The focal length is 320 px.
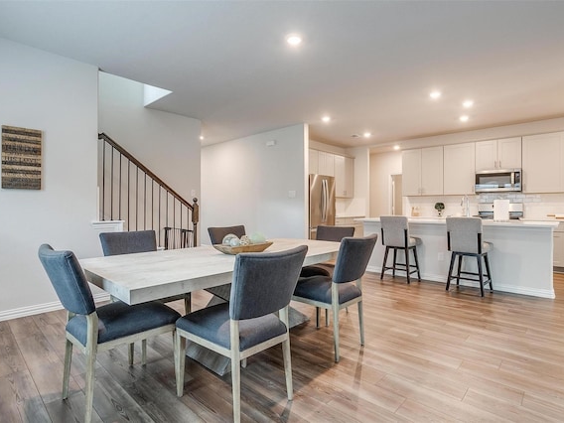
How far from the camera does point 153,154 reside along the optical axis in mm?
5077

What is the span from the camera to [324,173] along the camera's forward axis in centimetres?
677

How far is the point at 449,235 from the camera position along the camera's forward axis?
4005 millimetres

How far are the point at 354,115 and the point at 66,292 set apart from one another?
15.2ft

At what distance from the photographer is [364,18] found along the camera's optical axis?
8.29 ft

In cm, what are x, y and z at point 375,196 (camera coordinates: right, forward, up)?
(255, 851, 42)

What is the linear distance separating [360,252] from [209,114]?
3898mm

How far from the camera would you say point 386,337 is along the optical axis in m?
2.61

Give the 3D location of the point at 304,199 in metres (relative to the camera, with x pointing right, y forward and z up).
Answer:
(0.41, 5.70, 0.23)

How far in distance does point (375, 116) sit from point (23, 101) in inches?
181

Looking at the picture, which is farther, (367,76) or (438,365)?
(367,76)

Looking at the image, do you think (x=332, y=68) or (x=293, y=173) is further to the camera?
(x=293, y=173)

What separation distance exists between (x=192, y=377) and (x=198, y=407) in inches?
12.9

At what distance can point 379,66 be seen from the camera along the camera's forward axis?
11.0 ft

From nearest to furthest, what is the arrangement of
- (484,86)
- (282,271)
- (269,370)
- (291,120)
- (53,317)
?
(282,271), (269,370), (53,317), (484,86), (291,120)

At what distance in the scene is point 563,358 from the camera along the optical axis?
7.31 feet

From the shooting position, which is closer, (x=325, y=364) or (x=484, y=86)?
(x=325, y=364)

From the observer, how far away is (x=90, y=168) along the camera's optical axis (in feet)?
11.7

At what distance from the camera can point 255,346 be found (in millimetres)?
1641

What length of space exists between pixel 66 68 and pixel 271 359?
3.60 metres

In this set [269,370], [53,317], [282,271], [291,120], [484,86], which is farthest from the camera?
[291,120]

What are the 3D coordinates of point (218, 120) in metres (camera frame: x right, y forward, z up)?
(-1.10, 5.54, 1.59)

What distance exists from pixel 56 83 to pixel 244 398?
11.7 feet
